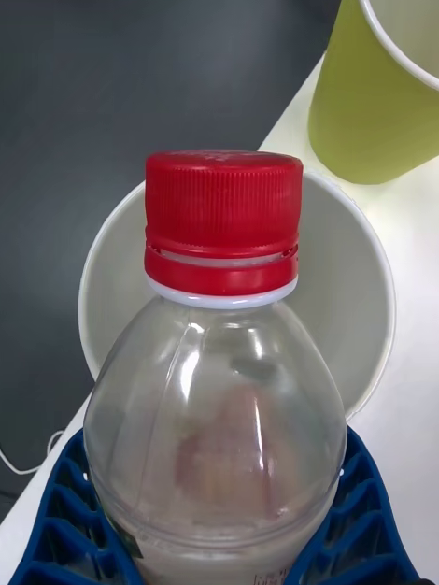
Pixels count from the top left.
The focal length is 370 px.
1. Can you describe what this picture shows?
A blue gripper holds a clear plastic bottle with a red cap above a white container, with a yellow-green container nearby on a white surface.
2. From where this photo was taken, how far away is the gray bin @ (366,312)?
10.4 inches
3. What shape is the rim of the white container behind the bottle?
The rim is round.
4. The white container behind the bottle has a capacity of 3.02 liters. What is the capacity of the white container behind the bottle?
3.02 liters
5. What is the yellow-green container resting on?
A white surface
